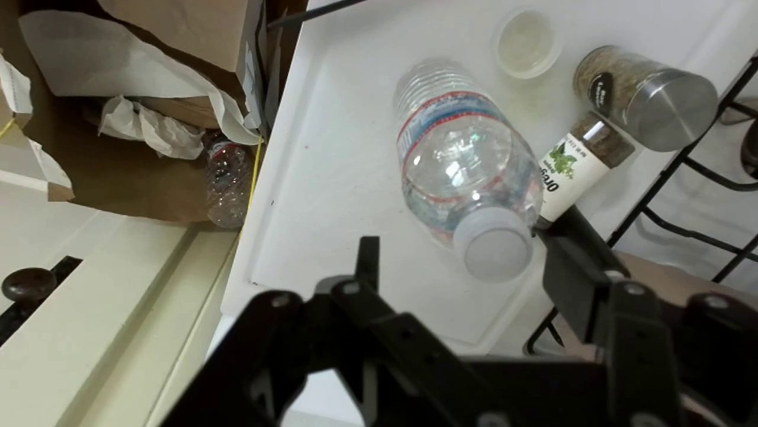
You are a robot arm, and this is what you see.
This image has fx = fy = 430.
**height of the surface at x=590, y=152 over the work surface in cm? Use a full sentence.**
The surface at x=590, y=152 is 4.1 centimeters above the work surface.

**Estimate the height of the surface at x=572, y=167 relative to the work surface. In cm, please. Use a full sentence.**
The surface at x=572, y=167 is 4.1 centimeters above the work surface.

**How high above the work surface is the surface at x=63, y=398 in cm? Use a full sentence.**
The surface at x=63, y=398 is 6.8 centimeters above the work surface.

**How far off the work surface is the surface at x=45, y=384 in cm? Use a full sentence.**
The surface at x=45, y=384 is 5.6 centimeters above the work surface.

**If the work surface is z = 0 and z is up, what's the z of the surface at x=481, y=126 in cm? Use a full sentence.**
The surface at x=481, y=126 is 14.7 centimeters above the work surface.

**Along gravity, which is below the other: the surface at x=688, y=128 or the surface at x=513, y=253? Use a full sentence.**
Of the surface at x=688, y=128 and the surface at x=513, y=253, the surface at x=688, y=128 is lower.

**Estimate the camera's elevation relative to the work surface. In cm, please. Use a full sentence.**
The lens's height over the work surface is 32.5 centimeters.

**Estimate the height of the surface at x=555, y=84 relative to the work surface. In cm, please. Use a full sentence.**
The surface at x=555, y=84 is 0.0 centimeters above the work surface.

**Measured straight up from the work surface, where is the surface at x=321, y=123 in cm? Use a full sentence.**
The surface at x=321, y=123 is 0.0 centimeters above the work surface.

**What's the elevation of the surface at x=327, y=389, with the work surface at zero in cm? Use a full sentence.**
The surface at x=327, y=389 is 3.9 centimeters above the work surface.

